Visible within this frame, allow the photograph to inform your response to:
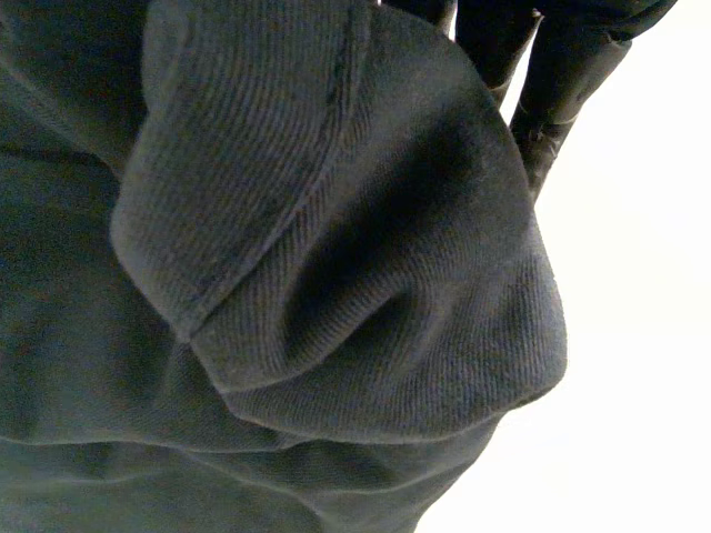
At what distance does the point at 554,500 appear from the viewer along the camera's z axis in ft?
1.790

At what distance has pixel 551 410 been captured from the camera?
0.559m

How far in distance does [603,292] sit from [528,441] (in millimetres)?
216

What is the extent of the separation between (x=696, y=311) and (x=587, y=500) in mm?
275

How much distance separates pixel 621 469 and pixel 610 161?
1.299 feet

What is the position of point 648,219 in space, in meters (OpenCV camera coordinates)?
(0.389, -0.057, 0.568)

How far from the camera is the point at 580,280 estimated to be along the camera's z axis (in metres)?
0.571

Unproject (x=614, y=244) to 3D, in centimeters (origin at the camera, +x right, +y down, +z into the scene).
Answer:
(34.6, -2.4, 57.1)

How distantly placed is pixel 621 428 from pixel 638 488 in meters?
0.073

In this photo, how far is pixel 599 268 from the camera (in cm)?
57.0

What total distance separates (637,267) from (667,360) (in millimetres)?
122

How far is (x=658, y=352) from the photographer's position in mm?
550

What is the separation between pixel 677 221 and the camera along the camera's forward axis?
563mm

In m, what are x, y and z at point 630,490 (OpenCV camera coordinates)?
(0.346, 0.282, 0.538)

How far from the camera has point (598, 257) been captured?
1.875 ft

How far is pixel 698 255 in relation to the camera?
0.556 m

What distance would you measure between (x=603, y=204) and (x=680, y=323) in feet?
0.582

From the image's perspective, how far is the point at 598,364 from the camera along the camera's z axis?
0.557m
